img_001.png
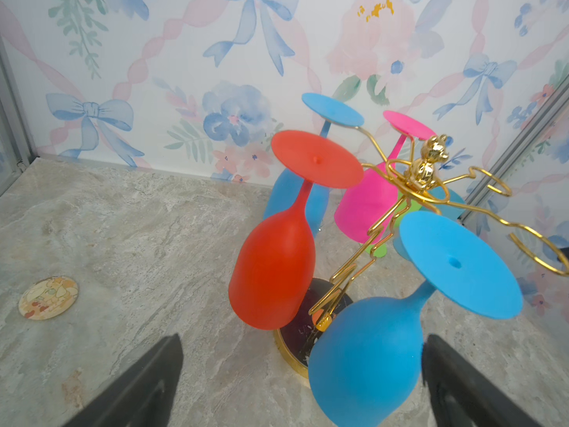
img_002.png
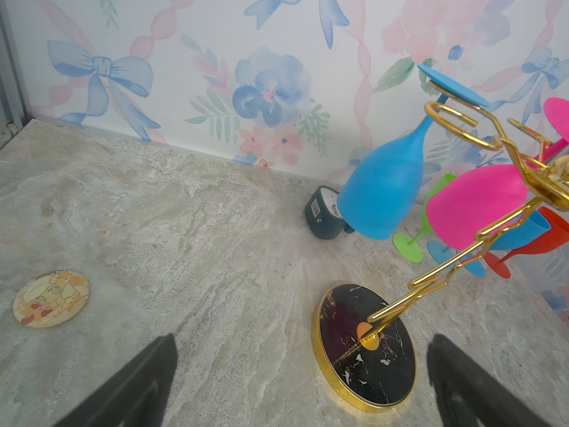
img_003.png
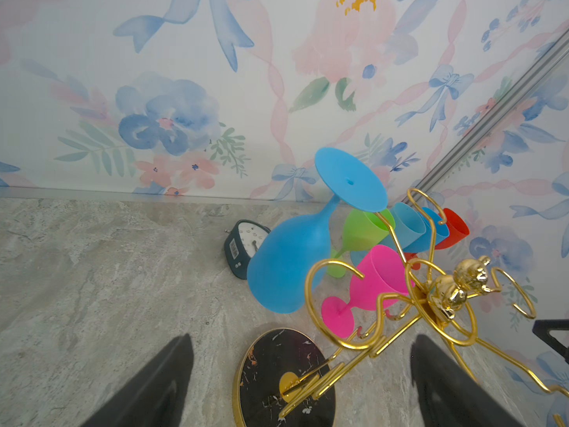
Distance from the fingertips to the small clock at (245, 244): 36.5 centimetres.
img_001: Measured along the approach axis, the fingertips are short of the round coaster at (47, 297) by 19.7 centimetres.
